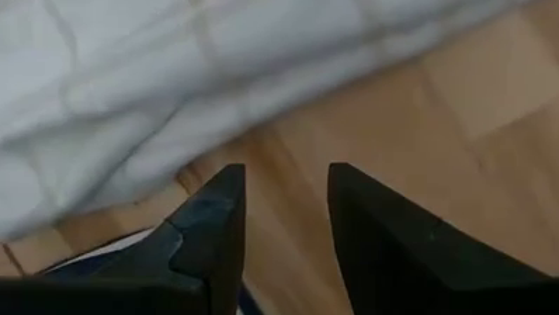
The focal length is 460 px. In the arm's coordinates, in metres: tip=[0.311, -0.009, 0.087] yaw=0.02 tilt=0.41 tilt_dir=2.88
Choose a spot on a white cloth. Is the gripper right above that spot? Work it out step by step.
White cloth: at (114, 4)
Where the gripper would land: (358, 104)
Gap right in the image: about -0.114 m
Gap up in the image: about 0.041 m
Image right, in the arm's axes = (cos(yaw), sin(yaw)) = (cos(0.02), sin(0.02)) = (1.000, 0.020)
Image up, in the arm's axes = (-sin(yaw), cos(yaw)) = (-0.020, 1.000)
Move = gap right * image right + gap up * image up = -0.114 * (1.000, 0.020) + 0.041 * (-0.020, 1.000) = (-0.115, 0.039) m
New position = tip + move = (0.311, -0.009) + (-0.115, 0.039) = (0.196, 0.030) m
Distance to move = sqrt((-0.115)^2 + 0.039^2) = 0.121 m
Lined up (within 0.02 m)? 0.121 >= 0.02, so no
